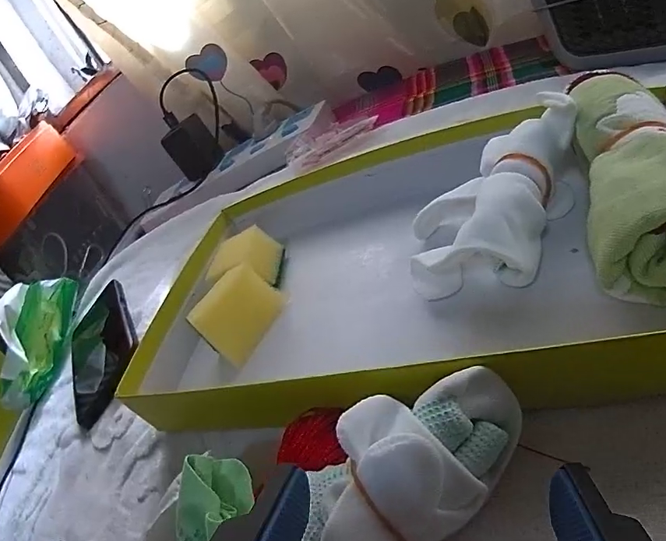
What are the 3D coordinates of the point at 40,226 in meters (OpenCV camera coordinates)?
(-0.400, -0.075, 0.563)

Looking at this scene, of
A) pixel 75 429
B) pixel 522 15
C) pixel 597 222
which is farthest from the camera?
pixel 522 15

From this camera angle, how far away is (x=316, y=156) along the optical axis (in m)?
0.39

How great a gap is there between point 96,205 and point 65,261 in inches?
4.18

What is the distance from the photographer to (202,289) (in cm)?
28.7

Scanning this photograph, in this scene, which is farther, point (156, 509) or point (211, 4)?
point (211, 4)

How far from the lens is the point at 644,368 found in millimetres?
107

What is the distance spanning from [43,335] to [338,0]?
17.51 inches

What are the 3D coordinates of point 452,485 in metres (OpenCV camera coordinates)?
(0.029, 0.054, 0.110)

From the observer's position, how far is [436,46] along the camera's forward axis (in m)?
0.47

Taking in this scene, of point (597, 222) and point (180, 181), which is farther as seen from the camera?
point (180, 181)

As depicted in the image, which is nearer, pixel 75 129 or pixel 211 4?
pixel 211 4

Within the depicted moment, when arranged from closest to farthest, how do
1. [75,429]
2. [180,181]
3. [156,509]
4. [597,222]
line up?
[597,222] → [156,509] → [75,429] → [180,181]

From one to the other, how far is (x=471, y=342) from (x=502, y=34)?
0.40 m

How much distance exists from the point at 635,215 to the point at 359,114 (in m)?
0.40

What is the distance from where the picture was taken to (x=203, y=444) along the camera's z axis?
21.6 cm

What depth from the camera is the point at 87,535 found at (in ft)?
0.72

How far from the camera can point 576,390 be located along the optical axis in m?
0.12

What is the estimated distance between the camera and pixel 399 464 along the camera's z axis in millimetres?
111

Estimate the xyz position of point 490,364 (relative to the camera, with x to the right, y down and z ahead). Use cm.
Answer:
(4.2, 2.5, 12.3)

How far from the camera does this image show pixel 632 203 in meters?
0.12

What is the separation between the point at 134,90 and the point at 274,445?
0.55 meters

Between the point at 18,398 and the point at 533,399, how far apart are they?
0.47 m
